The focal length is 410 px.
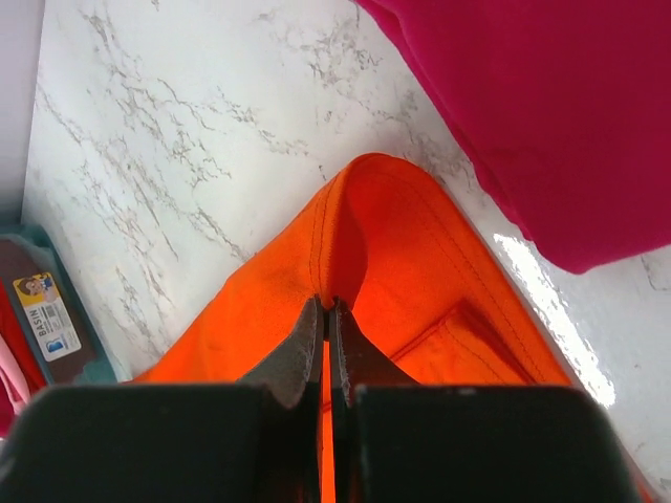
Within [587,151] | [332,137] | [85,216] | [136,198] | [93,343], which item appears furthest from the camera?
[93,343]

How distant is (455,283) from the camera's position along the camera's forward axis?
0.620 feet

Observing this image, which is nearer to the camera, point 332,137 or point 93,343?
point 332,137

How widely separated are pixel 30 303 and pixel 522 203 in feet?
2.18

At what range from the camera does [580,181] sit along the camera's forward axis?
121 millimetres

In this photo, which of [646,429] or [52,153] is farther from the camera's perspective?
[52,153]

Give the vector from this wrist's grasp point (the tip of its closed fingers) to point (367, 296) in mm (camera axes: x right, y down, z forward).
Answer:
(20, 3, 72)

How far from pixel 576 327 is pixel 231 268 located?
235 millimetres

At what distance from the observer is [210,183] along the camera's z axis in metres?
0.30

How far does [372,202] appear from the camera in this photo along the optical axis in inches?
7.60

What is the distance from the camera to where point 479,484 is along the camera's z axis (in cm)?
2.9

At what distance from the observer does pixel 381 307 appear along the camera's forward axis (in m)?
0.22

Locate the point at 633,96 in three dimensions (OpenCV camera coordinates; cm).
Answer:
(7.8, -4.0, 10.5)

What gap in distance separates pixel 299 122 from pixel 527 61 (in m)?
0.13

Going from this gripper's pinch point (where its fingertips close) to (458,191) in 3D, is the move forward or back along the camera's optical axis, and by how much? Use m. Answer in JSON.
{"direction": "forward", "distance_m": 0.028}

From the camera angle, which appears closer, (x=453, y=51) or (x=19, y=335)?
(x=453, y=51)

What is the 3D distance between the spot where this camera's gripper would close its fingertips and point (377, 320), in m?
0.08

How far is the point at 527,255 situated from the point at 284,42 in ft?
0.52

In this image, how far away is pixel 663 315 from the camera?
143 millimetres

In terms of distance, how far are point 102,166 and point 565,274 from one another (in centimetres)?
42.4

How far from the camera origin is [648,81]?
102mm

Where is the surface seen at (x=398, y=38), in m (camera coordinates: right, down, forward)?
(0.024, -0.078, 0.148)

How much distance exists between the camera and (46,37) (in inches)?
15.80

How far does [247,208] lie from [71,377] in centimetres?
48.9

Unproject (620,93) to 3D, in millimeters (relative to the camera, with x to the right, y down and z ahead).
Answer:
(75, -42, 107)

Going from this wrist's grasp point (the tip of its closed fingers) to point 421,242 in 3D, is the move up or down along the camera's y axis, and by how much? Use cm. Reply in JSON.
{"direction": "up", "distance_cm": 2.5}

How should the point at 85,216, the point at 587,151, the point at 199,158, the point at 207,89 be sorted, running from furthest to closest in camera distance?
the point at 85,216, the point at 199,158, the point at 207,89, the point at 587,151
